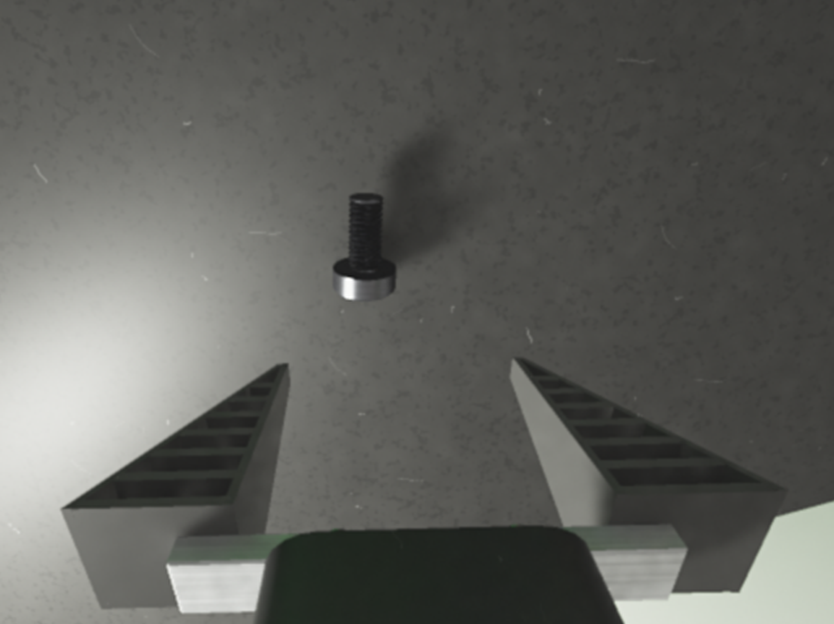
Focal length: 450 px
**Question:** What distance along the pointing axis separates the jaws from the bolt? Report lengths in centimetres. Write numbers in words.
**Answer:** eleven centimetres

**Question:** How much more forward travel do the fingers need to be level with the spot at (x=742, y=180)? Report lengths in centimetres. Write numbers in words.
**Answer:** thirteen centimetres

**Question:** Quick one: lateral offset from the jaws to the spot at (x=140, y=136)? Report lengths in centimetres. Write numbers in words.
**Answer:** left by fourteen centimetres

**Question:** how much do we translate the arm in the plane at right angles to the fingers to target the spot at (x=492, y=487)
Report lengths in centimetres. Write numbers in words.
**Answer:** right by nine centimetres / down by twenty-one centimetres

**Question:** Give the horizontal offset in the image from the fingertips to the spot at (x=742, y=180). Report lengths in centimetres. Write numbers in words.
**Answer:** right by twenty-one centimetres

